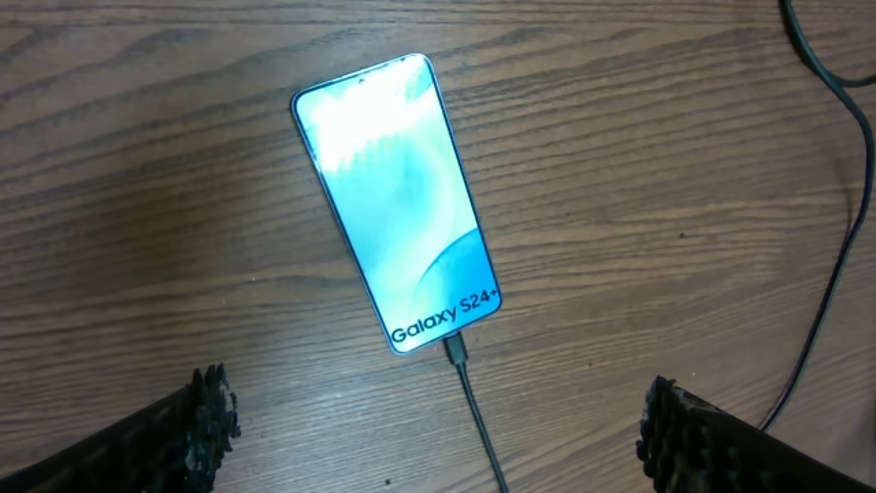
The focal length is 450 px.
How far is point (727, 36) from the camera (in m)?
0.297
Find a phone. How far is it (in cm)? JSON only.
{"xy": [372, 121], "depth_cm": 23.0}
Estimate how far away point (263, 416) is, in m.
0.259
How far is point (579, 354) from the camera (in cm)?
32.1
